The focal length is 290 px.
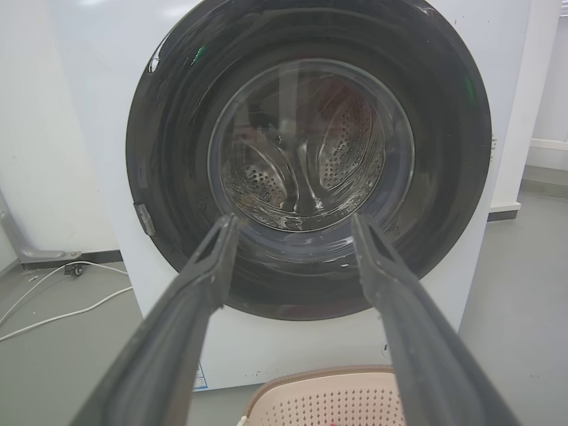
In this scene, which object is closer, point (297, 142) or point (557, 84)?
point (297, 142)

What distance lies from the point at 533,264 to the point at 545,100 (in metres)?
0.934

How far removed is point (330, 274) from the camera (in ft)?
1.568

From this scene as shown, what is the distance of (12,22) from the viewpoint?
781 millimetres

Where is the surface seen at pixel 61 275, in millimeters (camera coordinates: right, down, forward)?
(-839, 236, 1122)

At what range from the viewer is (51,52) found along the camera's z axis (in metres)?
0.818

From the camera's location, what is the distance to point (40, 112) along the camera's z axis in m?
0.900

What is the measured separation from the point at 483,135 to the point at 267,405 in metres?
0.540

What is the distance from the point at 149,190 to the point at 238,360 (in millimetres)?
386

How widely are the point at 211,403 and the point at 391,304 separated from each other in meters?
0.706

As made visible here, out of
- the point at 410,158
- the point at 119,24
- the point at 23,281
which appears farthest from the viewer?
the point at 23,281

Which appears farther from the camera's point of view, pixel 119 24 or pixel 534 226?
pixel 534 226

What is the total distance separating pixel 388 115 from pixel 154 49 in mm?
321

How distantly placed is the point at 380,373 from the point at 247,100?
0.500 m

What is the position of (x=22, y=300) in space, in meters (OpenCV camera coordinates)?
(-0.894, 0.299, 1.010)

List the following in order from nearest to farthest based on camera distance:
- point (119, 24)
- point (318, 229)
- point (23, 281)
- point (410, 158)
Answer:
point (119, 24)
point (410, 158)
point (318, 229)
point (23, 281)

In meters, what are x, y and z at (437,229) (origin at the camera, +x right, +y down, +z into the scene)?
(0.239, 0.026, 0.438)

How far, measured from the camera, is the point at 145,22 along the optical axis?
13.43 inches

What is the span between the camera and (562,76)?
48.74 inches

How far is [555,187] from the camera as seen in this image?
1376 millimetres

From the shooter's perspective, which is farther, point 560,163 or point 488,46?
point 560,163

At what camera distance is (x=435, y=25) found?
0.312 meters

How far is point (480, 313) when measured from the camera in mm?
775
